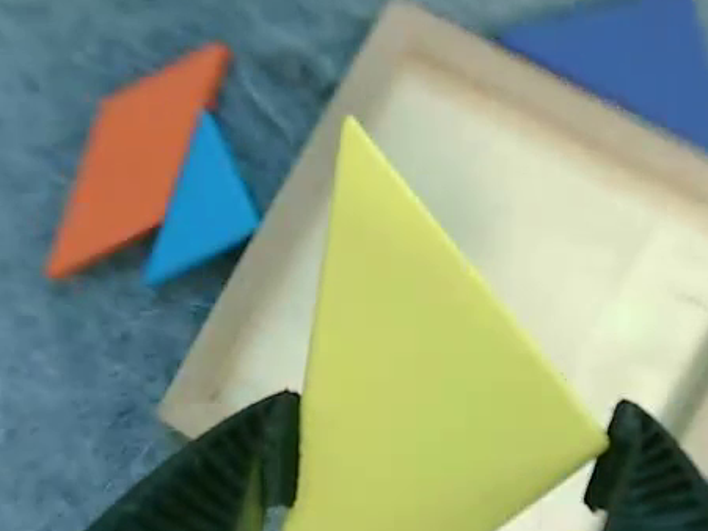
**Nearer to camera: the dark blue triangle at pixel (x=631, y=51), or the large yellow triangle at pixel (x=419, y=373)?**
the large yellow triangle

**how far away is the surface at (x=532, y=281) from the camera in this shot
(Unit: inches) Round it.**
~7 inches

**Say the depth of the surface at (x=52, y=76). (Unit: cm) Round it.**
~20 centimetres

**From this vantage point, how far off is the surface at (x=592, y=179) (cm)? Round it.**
~17 centimetres

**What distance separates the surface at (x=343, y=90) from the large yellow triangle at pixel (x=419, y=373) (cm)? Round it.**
~9 centimetres

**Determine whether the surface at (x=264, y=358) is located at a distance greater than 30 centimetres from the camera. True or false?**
false

